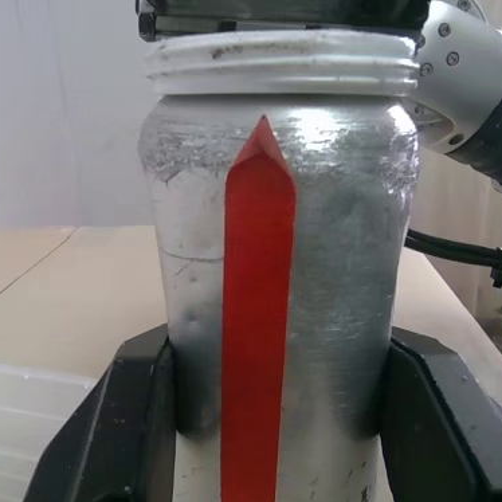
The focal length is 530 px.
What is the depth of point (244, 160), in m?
0.07
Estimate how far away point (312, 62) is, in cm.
6.5
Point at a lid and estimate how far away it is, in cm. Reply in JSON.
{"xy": [282, 62], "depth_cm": 6.5}
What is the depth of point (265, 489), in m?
0.09
